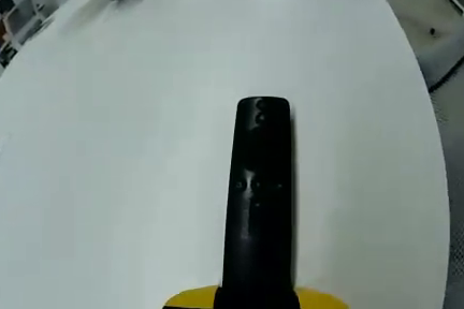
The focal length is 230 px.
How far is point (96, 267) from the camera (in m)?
0.132
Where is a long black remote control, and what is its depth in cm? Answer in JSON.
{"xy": [256, 291], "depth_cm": 10.8}
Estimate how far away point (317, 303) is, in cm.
8.5
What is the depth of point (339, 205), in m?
0.144
